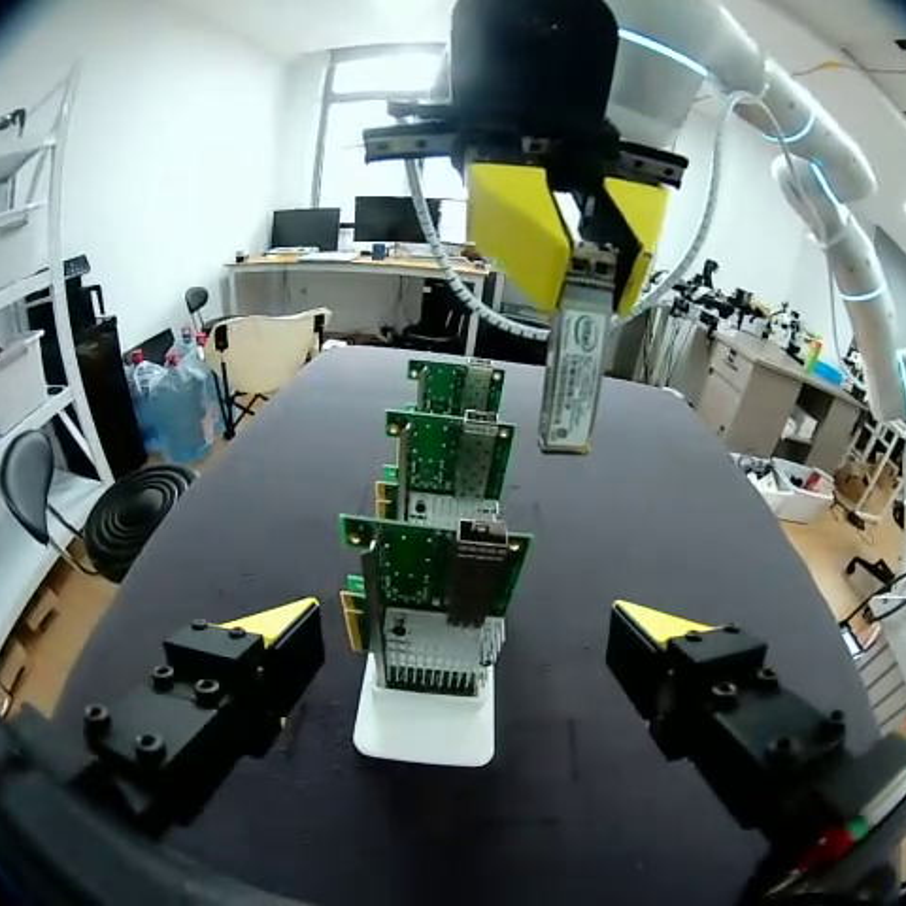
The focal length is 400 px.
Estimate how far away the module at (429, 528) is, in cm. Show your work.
True span ≈ 5.7 cm
Edges: (342, 528), (508, 528)
Apparent span = 508 - 342 = 166 px
Depth = focal length × true span / apparent span = 400 × 5.7 / 166 = 13.7 cm
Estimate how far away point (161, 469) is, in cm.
69.1
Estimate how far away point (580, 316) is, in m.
0.088
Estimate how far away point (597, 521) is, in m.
0.373
